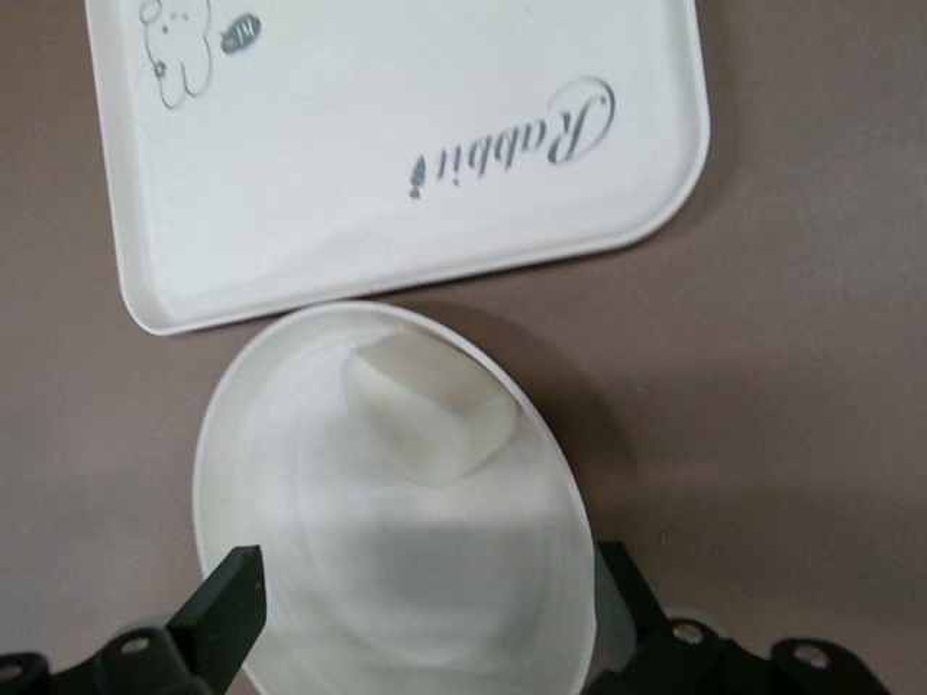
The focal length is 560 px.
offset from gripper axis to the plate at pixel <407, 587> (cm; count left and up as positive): (1.4, -5.3)
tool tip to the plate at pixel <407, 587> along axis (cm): 7.4
